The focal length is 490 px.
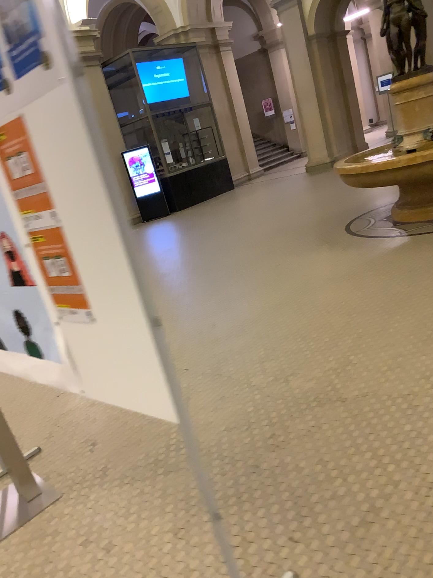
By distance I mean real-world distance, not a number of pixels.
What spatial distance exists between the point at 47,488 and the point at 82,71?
213 cm

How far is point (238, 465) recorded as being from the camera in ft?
7.49

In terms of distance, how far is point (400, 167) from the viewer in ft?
16.3

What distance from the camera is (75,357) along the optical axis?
5.17 feet

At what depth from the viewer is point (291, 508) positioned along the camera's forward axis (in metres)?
1.94

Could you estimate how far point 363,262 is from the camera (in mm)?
4636

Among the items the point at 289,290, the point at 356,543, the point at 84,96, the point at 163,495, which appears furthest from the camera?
the point at 289,290

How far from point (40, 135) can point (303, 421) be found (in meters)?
1.85

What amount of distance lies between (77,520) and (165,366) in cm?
133

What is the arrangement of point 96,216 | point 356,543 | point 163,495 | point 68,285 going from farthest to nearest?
1. point 163,495
2. point 356,543
3. point 68,285
4. point 96,216

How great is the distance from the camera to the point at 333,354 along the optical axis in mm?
3077

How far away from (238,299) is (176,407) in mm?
3265

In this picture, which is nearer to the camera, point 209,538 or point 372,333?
point 209,538

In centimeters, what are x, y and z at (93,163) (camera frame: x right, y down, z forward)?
(-29, -29, 114)

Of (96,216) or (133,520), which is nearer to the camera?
(96,216)

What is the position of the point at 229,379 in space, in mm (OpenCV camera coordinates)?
(84, 577, 3112)

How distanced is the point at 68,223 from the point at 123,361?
414 mm

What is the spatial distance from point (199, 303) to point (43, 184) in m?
3.38

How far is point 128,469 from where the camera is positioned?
8.10 ft

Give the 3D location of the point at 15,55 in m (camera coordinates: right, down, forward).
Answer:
(-0.50, -0.58, 1.20)

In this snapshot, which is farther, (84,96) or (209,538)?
(209,538)

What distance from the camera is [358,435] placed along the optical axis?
2252 millimetres

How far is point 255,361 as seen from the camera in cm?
328
